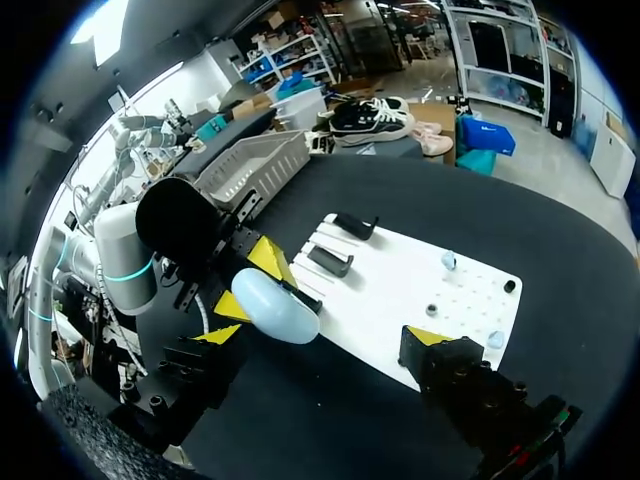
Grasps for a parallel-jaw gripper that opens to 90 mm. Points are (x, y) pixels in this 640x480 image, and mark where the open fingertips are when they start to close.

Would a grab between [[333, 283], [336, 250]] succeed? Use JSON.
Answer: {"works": true}

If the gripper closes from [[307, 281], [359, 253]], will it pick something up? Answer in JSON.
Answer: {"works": true}

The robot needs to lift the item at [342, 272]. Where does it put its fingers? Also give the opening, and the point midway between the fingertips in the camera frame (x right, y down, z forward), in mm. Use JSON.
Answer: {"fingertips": [[324, 280], [342, 253]], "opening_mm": 42, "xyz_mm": [12, 20, 269]}

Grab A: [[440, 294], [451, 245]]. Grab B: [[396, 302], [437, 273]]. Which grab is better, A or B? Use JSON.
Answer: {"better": "A", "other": "finger_hits_object"}

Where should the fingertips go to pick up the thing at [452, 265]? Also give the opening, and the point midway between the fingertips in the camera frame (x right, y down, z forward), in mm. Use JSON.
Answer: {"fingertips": [[431, 265], [461, 273]], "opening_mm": 37, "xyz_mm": [136, 20, 207]}

